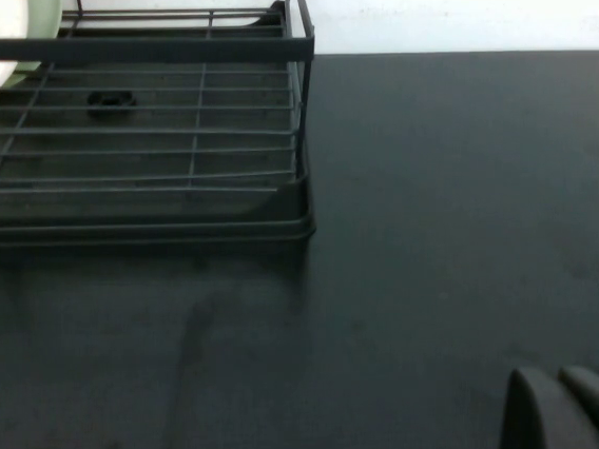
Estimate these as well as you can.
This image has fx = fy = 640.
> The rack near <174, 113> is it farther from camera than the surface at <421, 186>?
Yes.
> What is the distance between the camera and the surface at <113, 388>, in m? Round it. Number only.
0.33
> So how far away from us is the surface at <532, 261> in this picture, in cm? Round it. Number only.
40
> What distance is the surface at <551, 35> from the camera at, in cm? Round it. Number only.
70
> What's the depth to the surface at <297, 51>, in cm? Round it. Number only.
37
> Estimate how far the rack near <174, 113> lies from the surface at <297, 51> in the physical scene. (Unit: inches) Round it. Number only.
8
